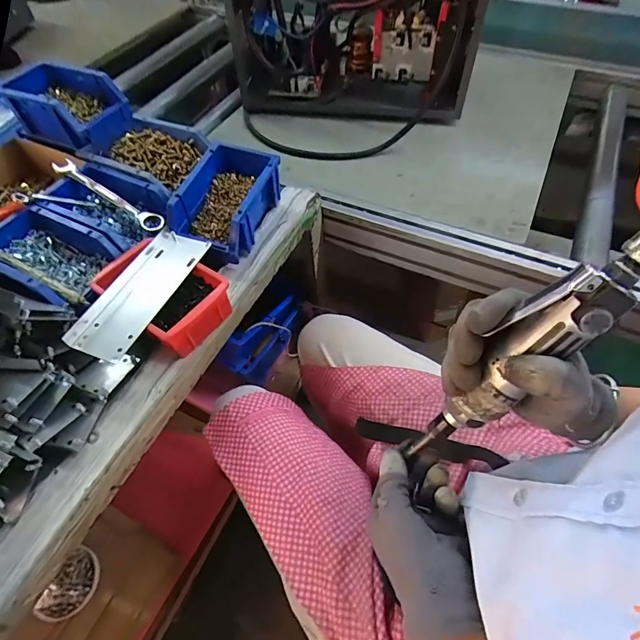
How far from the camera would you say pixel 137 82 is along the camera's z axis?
1.422 m

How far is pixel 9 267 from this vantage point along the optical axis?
1.555 feet

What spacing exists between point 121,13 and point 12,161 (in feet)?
2.896

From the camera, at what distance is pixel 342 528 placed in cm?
43.2

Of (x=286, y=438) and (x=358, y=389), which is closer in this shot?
(x=286, y=438)

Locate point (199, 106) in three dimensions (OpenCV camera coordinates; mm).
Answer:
(-443, -789, 1491)

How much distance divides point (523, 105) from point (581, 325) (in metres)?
0.836

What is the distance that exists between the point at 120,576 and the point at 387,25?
1062 mm

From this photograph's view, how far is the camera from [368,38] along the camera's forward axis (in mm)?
776

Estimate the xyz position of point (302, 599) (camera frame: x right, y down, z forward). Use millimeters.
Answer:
(-17, 284, 410)

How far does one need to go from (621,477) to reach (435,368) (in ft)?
1.172

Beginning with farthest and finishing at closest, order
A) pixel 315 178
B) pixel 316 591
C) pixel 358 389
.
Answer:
pixel 315 178, pixel 358 389, pixel 316 591

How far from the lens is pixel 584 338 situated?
256mm

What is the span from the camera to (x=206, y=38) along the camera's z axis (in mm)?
1246

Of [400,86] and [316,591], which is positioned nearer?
[316,591]

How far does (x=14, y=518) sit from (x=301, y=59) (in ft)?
2.781

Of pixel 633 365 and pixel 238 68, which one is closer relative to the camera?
pixel 633 365

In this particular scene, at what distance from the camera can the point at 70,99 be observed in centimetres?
62.7

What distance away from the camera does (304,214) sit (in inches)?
24.30

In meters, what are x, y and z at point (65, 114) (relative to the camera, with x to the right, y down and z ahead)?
(-0.360, -0.291, 0.572)

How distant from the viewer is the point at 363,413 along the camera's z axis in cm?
57.0

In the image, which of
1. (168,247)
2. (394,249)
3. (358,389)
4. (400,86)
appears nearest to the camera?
(168,247)

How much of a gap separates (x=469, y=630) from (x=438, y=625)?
0.072 feet
